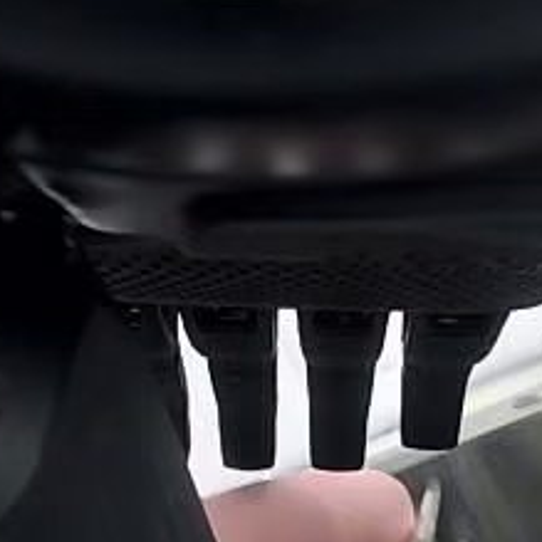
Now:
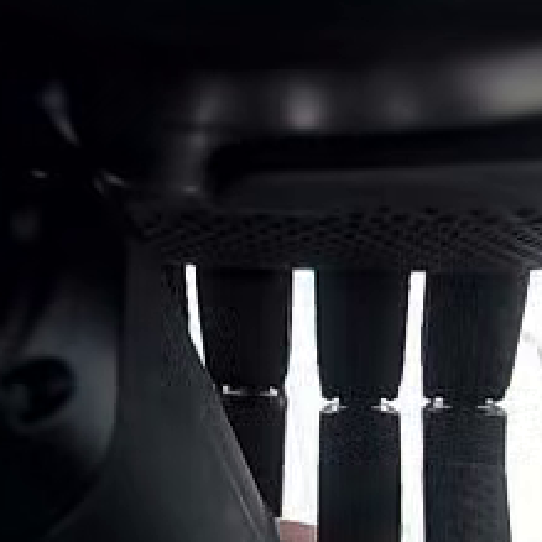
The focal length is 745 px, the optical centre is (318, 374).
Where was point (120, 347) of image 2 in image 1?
on the gripper
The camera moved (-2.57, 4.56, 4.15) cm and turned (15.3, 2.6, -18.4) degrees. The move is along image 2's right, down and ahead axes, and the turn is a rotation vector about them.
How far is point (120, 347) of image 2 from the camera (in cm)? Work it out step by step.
Match in image 1: it moves with the camera, so can't triangulate
Depth: about 5.7 cm
